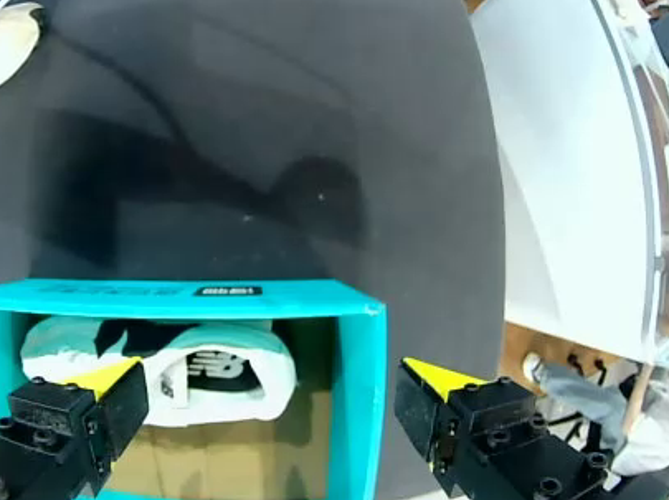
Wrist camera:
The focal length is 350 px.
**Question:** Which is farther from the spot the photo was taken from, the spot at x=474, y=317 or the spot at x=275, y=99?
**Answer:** Of the spot at x=474, y=317 and the spot at x=275, y=99, the one sitting further away is the spot at x=474, y=317.

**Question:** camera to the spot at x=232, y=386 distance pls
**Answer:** Measured from the camera, the spot at x=232, y=386 is 291 millimeters away.

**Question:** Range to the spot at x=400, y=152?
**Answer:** The distance between the lens and the spot at x=400, y=152 is 389 millimeters.

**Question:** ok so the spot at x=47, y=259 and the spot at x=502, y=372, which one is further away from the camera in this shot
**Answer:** Comparing the spot at x=502, y=372 and the spot at x=47, y=259, the more distant object is the spot at x=502, y=372.

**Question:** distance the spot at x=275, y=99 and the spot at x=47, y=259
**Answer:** A string stretched from the spot at x=275, y=99 to the spot at x=47, y=259 would measure 323 millimeters.

